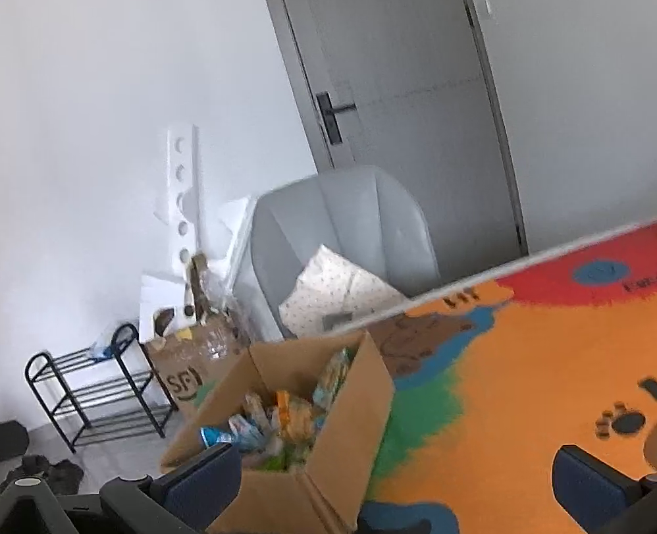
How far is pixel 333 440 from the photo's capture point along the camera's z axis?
15.41 inches

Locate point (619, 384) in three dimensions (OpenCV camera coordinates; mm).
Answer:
(310, 120, 449)

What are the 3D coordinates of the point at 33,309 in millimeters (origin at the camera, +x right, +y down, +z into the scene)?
(-1535, 165, 2217)

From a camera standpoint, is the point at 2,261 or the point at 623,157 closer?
the point at 623,157

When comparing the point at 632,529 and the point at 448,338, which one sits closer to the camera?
the point at 632,529

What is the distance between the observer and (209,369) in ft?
6.732

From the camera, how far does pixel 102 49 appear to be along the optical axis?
76.43 inches

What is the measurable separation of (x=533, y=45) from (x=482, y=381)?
163.9cm

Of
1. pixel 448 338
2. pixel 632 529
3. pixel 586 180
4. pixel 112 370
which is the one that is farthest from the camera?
pixel 112 370

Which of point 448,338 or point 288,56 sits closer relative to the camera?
point 448,338

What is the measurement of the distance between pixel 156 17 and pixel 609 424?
227.4cm

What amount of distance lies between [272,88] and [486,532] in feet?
6.741

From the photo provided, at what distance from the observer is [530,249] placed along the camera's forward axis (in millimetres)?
2360

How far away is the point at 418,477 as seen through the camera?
0.437m

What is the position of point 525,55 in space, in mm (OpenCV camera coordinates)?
(768, -891, 1772)

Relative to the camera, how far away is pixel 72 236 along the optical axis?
84.61 inches

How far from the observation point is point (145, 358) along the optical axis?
2229 millimetres

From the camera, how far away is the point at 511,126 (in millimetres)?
2151

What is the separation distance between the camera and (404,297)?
134.0 centimetres

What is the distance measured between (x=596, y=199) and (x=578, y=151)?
0.194 m

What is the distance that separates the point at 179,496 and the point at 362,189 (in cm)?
132.1

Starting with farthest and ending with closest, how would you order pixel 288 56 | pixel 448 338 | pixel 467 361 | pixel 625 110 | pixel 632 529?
1. pixel 288 56
2. pixel 625 110
3. pixel 448 338
4. pixel 467 361
5. pixel 632 529

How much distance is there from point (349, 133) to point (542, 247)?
105.8 cm
